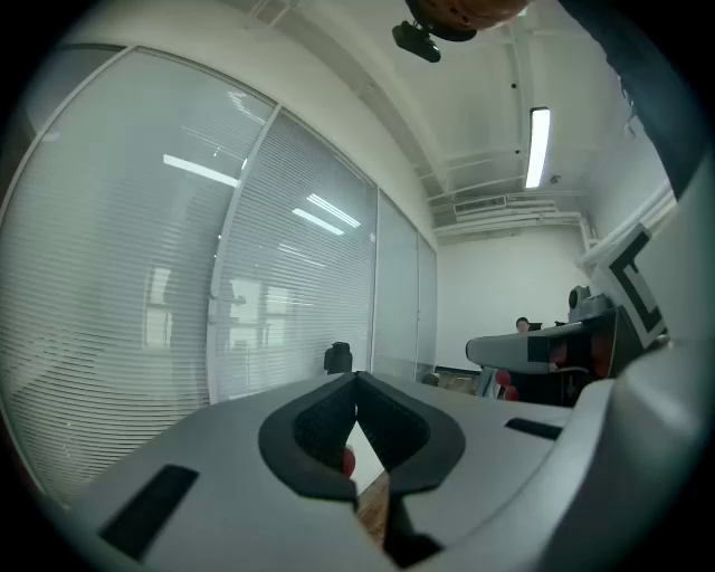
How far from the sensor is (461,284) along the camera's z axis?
273.4cm

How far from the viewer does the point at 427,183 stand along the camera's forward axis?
8.529ft

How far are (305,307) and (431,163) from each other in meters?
2.774

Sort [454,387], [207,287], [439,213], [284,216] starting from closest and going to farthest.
[207,287], [284,216], [454,387], [439,213]

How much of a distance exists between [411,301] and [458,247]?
1843 mm

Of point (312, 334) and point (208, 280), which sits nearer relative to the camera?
point (208, 280)

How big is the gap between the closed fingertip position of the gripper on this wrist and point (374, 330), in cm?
125.4

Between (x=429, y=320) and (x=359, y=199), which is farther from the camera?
(x=429, y=320)

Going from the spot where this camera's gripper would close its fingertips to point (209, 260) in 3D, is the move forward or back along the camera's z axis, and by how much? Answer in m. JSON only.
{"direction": "forward", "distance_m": 0.424}

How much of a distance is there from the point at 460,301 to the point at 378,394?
317.9cm

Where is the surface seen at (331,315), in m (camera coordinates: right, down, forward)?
(-0.161, 0.178, 1.015)

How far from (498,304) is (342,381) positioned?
3.296m

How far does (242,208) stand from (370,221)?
1.009m

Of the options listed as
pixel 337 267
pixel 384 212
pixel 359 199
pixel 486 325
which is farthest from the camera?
pixel 486 325

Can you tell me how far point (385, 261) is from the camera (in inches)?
60.46

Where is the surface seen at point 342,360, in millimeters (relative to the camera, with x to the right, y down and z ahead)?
(-79, 385, 836)

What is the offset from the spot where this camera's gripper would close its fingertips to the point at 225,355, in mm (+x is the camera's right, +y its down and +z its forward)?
(-550, 231, 448)

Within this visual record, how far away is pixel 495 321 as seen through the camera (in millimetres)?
2335

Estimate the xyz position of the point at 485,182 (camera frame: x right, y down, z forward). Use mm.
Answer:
(2151, -1756, 2171)

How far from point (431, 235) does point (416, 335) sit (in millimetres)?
1806

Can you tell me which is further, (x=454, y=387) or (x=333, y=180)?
(x=454, y=387)

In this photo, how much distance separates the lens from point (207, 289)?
20.70 inches

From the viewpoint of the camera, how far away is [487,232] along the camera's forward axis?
2.647 meters

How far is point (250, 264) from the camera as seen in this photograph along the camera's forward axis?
67.5 centimetres

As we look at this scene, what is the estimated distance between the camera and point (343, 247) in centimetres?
112.9

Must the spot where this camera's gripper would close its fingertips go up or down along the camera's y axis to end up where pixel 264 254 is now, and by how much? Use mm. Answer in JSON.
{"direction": "up", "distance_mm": 206}

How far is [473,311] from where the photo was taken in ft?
8.388
